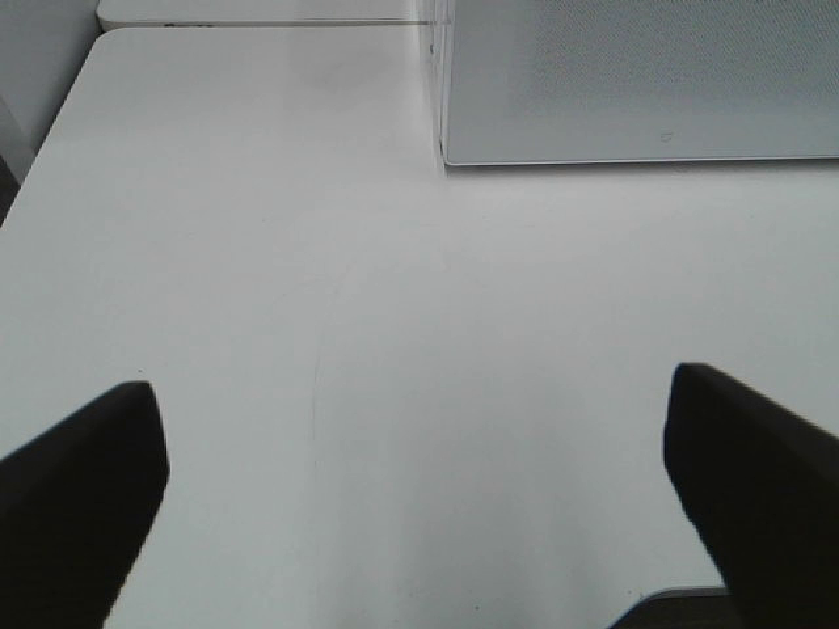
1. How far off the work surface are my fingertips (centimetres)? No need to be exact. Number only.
24
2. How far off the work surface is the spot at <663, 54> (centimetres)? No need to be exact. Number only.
10
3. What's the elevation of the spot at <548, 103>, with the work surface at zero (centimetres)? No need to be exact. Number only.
7
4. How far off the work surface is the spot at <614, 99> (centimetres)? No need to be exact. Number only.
7
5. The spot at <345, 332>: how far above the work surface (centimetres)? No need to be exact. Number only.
0
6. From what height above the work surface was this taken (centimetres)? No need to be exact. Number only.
35
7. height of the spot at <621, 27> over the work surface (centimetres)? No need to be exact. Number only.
12
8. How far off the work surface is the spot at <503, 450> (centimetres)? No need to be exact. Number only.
0
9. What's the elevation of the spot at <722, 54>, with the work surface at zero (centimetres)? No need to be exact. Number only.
10
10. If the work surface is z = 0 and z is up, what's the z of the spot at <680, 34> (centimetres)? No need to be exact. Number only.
12
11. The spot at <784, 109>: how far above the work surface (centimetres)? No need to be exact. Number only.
6
